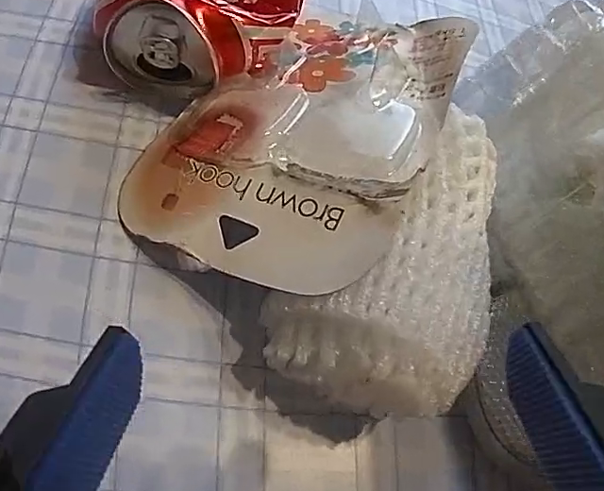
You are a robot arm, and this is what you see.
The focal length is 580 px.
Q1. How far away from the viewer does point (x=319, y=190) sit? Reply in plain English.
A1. Maybe 21.6cm.

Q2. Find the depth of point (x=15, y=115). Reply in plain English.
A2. It's roughly 22.2cm from the lens.

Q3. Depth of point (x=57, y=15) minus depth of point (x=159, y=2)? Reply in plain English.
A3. Just about 4.4cm.

